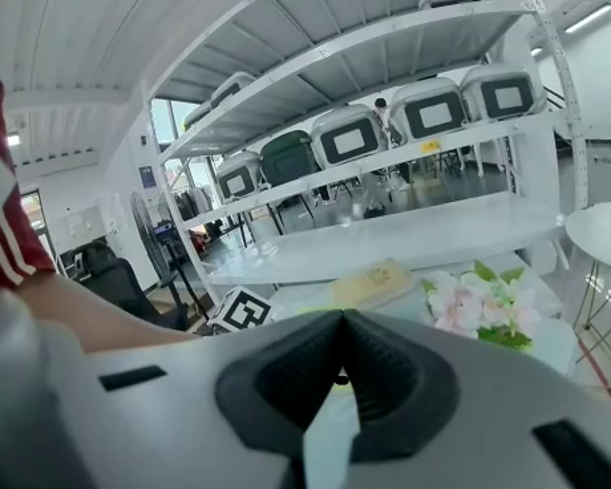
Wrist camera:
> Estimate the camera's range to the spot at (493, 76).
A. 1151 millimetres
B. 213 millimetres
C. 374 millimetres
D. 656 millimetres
C
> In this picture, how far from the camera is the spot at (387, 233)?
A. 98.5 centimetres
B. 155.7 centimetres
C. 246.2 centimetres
A
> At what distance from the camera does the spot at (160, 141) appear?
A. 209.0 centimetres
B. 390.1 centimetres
B
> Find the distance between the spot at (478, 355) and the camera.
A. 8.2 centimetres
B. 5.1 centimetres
B
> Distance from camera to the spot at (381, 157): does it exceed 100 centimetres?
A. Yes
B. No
B
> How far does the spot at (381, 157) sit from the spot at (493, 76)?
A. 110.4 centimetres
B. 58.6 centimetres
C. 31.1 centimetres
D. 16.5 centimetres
B
